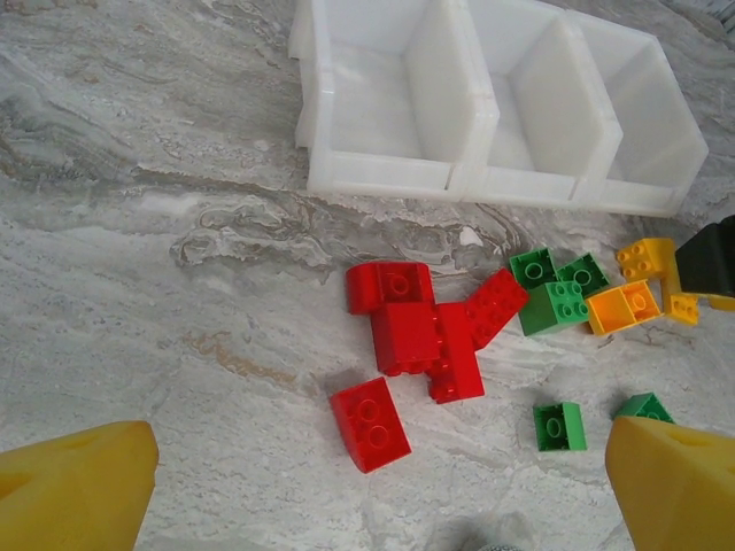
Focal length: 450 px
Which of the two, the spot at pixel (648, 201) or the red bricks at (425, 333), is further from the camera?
spot at pixel (648, 201)
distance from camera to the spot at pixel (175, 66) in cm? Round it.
33
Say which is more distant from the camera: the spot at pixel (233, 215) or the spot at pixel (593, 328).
spot at pixel (593, 328)
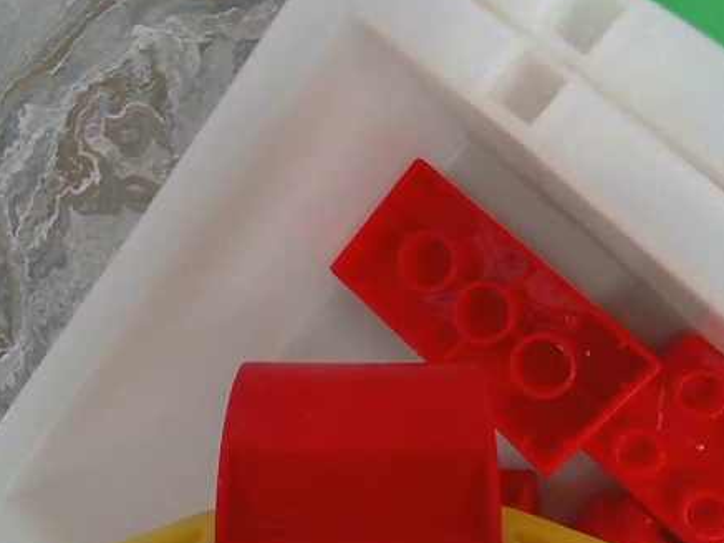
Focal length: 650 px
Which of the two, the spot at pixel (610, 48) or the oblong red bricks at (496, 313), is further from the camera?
oblong red bricks at (496, 313)
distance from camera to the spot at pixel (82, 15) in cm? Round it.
21
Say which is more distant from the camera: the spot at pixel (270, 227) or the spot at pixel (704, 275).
spot at pixel (270, 227)
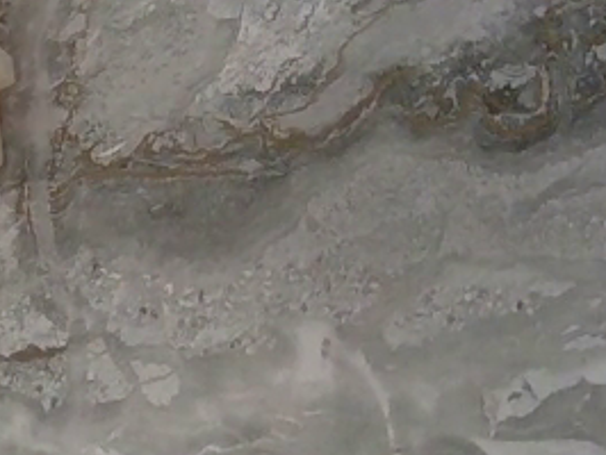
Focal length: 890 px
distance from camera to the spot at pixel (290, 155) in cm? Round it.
26
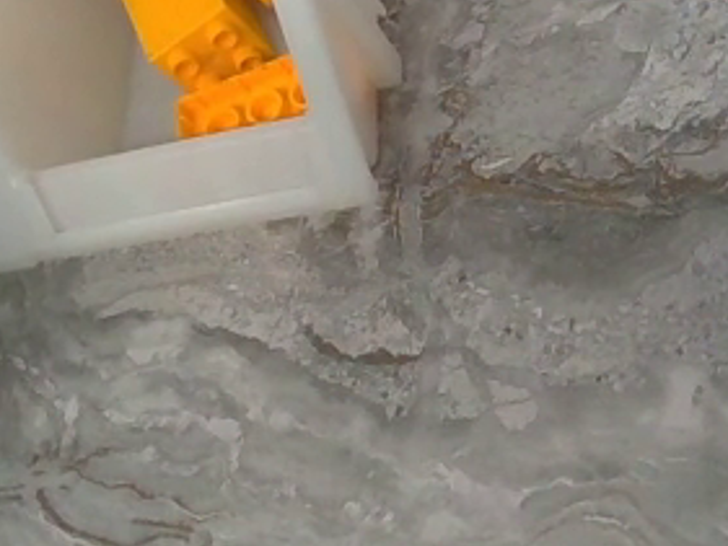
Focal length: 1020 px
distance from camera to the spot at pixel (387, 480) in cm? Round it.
29
